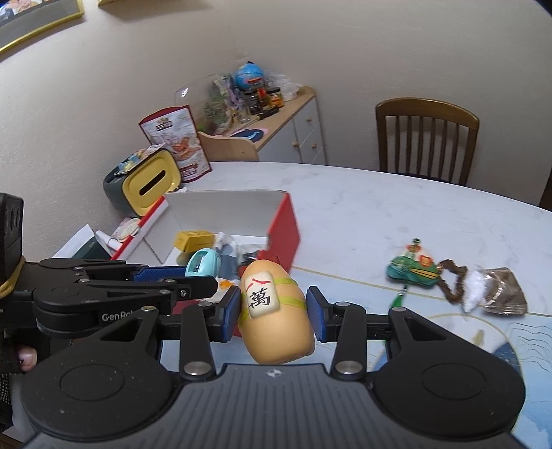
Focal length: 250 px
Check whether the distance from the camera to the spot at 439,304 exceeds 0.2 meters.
yes

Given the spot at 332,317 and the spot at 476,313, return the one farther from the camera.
Between the spot at 332,317 and the spot at 476,313, the one lying at greater depth is the spot at 476,313.

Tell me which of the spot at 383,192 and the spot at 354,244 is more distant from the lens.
In this photo, of the spot at 383,192 and the spot at 354,244, the more distant one is the spot at 383,192.

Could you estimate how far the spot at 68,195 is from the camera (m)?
In this image, the depth of the spot at 68,195 is roughly 0.554 meters.

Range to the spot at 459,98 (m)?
The estimated depth of the spot at 459,98 from the camera is 0.777 meters.

